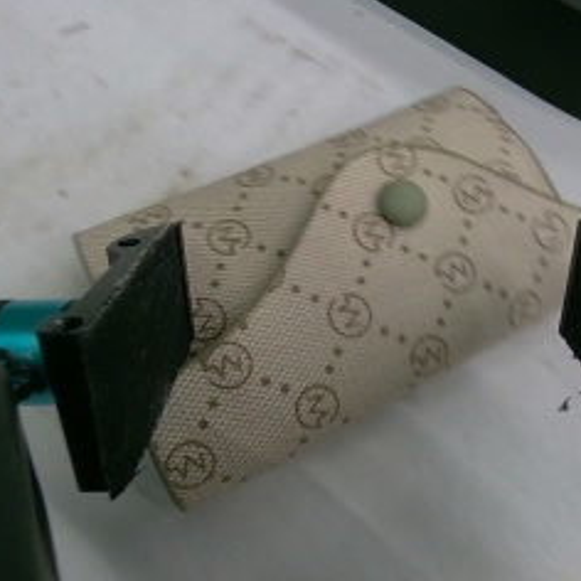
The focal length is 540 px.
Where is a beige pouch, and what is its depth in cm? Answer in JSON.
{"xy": [348, 301], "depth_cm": 10.0}
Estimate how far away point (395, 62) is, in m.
0.17
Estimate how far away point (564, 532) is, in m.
0.12
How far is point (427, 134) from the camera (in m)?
0.12
